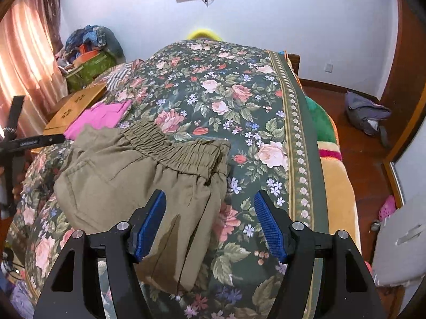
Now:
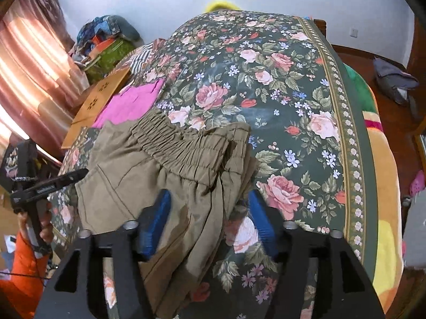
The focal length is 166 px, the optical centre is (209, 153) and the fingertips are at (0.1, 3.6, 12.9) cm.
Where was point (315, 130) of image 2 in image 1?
[263, 159]
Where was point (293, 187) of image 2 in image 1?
[231, 211]
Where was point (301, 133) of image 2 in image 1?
[247, 162]
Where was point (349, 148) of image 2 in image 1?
[298, 176]
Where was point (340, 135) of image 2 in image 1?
[289, 164]
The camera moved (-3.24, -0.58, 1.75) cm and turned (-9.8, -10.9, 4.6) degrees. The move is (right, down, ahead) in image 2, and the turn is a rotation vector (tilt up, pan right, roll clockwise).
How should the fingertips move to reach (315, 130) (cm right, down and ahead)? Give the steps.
Match in image 1: (263, 159)
Lens distortion: too large to triangulate
Depth ≈ 21.7 cm
Right of the camera ≈ 16.7 cm
Down from the camera ≈ -3.6 cm
Offset = (right, down, depth) - fingertips = (16.7, -3.6, 21.7) - (0.1, 3.6, 12.9) = (16.6, -7.2, 8.8) cm
Between the fingers? no
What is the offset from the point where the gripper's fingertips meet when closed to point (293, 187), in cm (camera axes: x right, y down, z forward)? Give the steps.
Match in image 1: (231, 211)
Lens distortion: too large to triangulate
Depth ≈ 17.7 cm
Right of the camera ≈ 10.1 cm
Down from the camera ≈ 4.1 cm
Offset = (right, down, depth) - fingertips = (10.1, 4.1, 17.7) - (0.1, 3.6, 12.9) = (10.0, 0.5, 4.8) cm
Between the fingers? no
